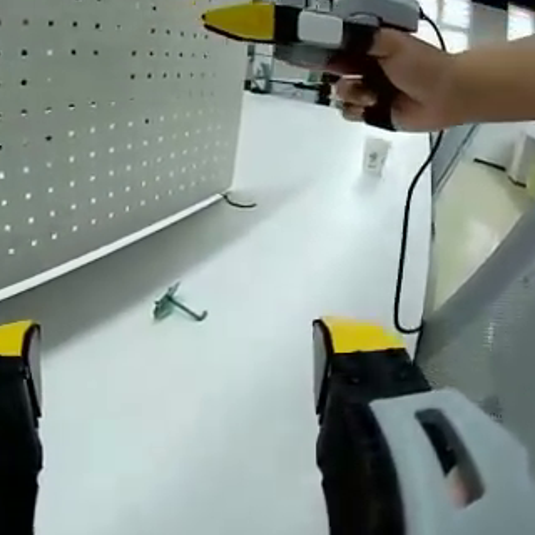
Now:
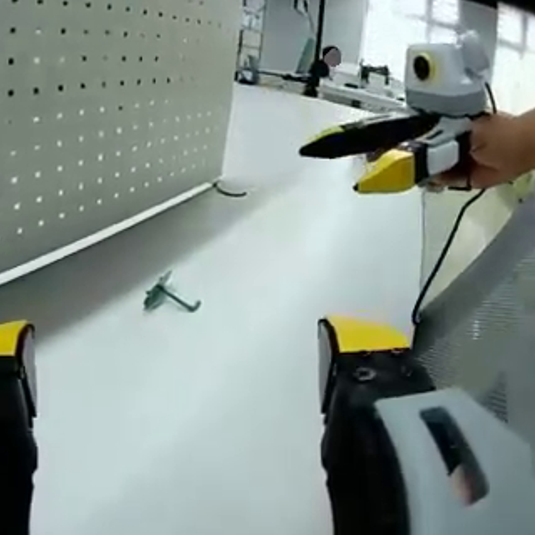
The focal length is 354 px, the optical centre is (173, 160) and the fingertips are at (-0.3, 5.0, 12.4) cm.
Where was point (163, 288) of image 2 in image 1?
[171, 298]
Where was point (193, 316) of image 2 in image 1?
[200, 326]
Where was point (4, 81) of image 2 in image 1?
[17, 101]
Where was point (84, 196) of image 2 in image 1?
[96, 210]
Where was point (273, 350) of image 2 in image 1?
[278, 359]
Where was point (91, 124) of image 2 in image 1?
[101, 140]
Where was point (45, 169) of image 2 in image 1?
[58, 185]
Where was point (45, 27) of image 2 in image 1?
[57, 48]
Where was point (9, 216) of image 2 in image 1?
[23, 229]
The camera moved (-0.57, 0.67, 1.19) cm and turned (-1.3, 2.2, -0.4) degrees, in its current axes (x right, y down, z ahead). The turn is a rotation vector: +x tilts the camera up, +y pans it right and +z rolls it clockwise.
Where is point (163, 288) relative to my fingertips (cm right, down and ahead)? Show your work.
Same point in image 1: (171, 298)
Lens distortion: small
With the camera's turn undone = (171, 298) rotated by (1.3, -2.2, 0.4) degrees = (157, 289)
Disparity in x = 157 - 163 = -6 px, too small to triangulate
Depth by eye ≈ 31.5 cm
Right of the camera ≈ -1.0 cm
Down from the camera ≈ 12.0 cm
From the fingertips = (right, down, depth) - fingertips = (-1.0, 12.0, 31.5) - (-0.3, 5.0, 12.4) = (-0.7, 7.0, 19.1) cm
Is that point where the fingertips would close? no
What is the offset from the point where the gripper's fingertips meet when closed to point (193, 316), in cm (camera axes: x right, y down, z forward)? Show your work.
Same point in image 1: (200, 326)
Lens distortion: too large to triangulate
Depth by eye ≈ 29.7 cm
Right of the camera ≈ 1.7 cm
Down from the camera ≈ 14.1 cm
From the fingertips = (right, down, depth) - fingertips = (1.7, 14.1, 29.7) - (-0.3, 5.0, 12.4) = (2.0, 9.1, 17.3) cm
Is that point where the fingertips would close? no
